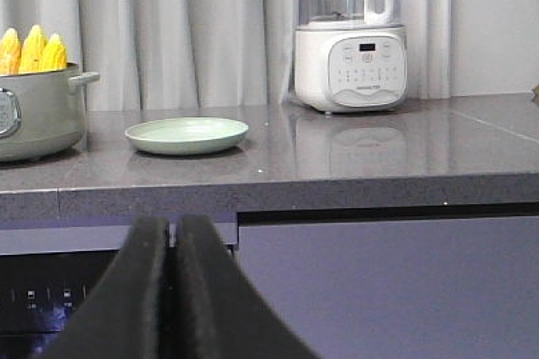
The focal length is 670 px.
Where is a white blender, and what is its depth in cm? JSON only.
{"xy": [350, 32], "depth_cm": 124.7}
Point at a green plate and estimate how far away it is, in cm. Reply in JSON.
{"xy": [214, 140], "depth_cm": 97.0}
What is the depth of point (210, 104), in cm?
147.4
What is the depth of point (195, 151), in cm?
97.1
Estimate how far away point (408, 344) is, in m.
0.882
